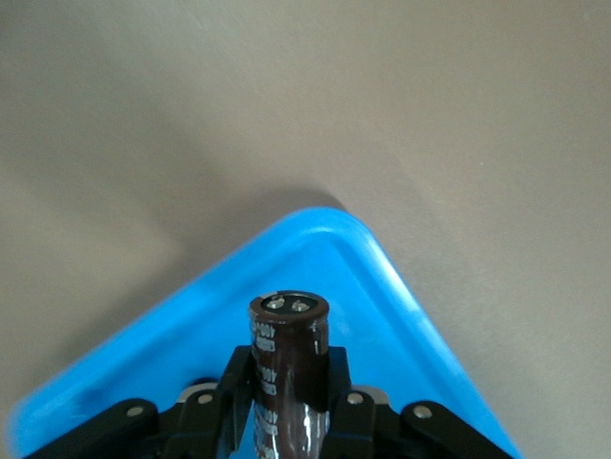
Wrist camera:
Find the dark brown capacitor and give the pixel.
(x=290, y=333)
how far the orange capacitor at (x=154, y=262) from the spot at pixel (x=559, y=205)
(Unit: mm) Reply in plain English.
There isn't an orange capacitor in this view.
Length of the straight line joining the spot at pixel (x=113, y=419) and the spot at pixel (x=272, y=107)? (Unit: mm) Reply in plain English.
Taking depth into account, the spot at pixel (x=113, y=419) and the spot at pixel (x=272, y=107) are 182mm apart.
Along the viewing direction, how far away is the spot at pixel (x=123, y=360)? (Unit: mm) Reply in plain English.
In camera coordinates, the spot at pixel (x=123, y=360) has a depth of 229mm.
